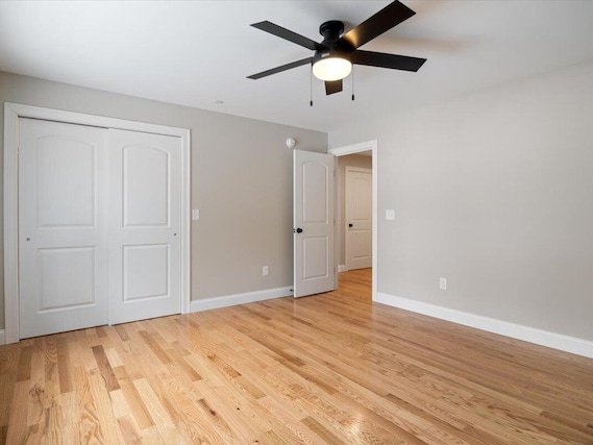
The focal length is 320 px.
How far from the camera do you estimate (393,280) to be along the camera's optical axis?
4.20m

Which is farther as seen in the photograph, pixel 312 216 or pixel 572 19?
pixel 312 216

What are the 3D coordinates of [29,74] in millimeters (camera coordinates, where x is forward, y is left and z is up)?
(2834, 2408, 1336)

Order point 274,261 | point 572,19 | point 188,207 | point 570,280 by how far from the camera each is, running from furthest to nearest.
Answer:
1. point 274,261
2. point 188,207
3. point 570,280
4. point 572,19

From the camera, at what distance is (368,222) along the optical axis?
7.23 metres

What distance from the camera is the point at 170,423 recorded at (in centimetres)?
176

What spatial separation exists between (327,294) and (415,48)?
3315 mm

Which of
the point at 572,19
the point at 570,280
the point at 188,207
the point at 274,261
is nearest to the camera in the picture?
the point at 572,19

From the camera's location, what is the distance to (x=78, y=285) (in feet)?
10.3

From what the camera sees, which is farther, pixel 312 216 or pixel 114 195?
pixel 312 216

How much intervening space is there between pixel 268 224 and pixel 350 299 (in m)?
1.53

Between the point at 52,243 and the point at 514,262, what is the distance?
4397 mm

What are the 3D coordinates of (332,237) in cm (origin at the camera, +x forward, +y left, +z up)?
(498, -55, -22)

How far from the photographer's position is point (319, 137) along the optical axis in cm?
500

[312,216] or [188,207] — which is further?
[312,216]

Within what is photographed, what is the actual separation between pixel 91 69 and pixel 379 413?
3.43 metres

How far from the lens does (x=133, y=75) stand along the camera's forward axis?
2.89m

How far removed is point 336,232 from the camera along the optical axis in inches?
201

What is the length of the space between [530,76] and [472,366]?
259 cm

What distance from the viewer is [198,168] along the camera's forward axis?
3.84 m

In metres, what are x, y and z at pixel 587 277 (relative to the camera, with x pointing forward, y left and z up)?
(2.76, -2.38, -0.45)

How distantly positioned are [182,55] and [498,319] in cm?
374

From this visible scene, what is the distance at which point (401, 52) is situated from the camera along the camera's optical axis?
102 inches
